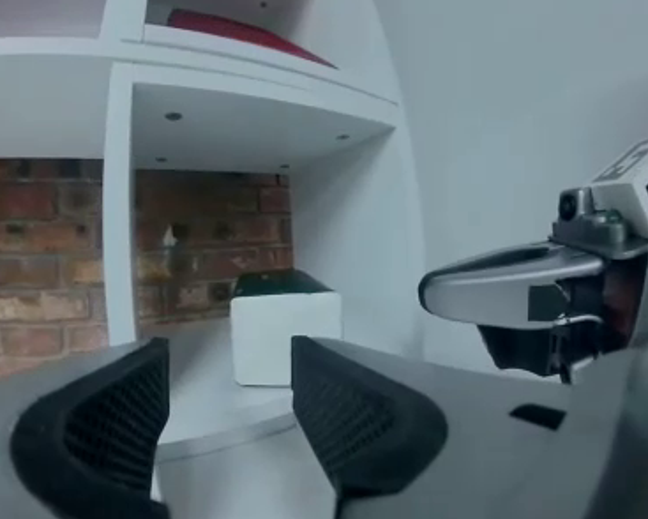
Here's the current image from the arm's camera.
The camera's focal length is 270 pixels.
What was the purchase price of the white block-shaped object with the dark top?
The price of that object cannot be determined from the photo.
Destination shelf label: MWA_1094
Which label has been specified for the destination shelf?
The specified destination shelf label is MWA_1094.
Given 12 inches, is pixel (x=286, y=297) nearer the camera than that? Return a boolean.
True
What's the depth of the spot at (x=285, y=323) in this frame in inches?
8.0 inches.
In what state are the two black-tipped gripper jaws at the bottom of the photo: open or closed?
They are open.
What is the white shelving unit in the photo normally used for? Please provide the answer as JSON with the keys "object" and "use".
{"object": "white shelving unit", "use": "storing and displaying items"}
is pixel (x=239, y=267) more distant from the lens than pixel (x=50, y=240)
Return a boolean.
True
